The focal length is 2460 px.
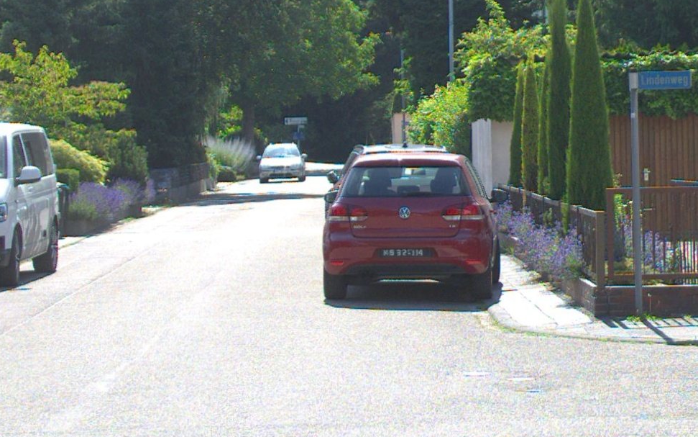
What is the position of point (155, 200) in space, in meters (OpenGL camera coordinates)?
(-4.25, 0.40, -54.39)

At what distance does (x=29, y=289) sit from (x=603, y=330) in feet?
31.1

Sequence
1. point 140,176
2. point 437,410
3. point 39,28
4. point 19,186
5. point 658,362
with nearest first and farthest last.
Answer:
point 437,410, point 658,362, point 19,186, point 140,176, point 39,28

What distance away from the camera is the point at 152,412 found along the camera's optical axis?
14.8 m

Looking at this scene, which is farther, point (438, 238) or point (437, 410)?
point (438, 238)

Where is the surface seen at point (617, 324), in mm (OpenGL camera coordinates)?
(2298, -901, -21006)

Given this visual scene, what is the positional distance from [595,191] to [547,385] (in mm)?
8570

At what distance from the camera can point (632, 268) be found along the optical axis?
71.3 ft

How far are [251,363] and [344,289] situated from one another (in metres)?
8.70

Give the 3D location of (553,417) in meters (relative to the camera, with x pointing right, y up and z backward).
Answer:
(1.16, -1.12, -13.90)

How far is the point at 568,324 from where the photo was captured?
21.4 meters

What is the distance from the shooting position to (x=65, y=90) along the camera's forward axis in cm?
5690

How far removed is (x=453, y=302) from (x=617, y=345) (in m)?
5.47

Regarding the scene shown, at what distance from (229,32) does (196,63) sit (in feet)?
15.1

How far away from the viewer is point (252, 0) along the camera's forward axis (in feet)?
246

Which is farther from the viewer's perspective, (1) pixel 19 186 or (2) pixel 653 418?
(1) pixel 19 186

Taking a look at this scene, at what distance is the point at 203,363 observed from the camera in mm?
17811

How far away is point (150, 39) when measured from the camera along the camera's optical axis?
70392 millimetres

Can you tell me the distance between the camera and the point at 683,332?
66.2ft

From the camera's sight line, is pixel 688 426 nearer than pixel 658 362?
Yes

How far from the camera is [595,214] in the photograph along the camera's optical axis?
24.4 meters

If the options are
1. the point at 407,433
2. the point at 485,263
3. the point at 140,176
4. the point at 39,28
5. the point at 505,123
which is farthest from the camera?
the point at 39,28

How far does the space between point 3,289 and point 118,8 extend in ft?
137
